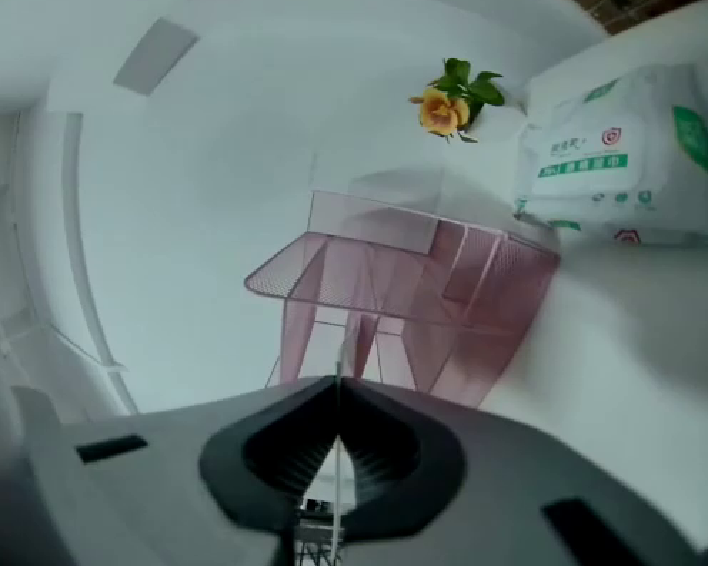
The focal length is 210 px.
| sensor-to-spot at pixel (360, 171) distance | 45 cm |
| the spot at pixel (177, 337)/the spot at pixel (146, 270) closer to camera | the spot at pixel (146, 270) |
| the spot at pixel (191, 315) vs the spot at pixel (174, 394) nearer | the spot at pixel (191, 315) |
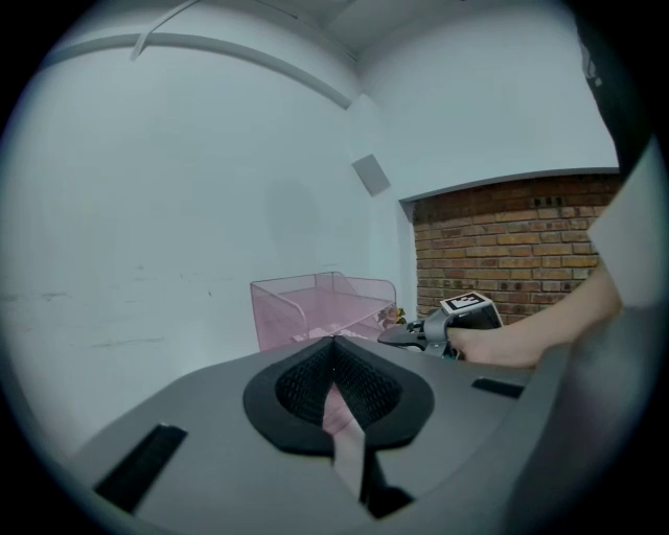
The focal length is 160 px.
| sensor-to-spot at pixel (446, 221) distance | 75 cm |
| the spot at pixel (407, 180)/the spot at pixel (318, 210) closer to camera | the spot at pixel (318, 210) |
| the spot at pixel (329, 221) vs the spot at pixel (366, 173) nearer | the spot at pixel (329, 221) |
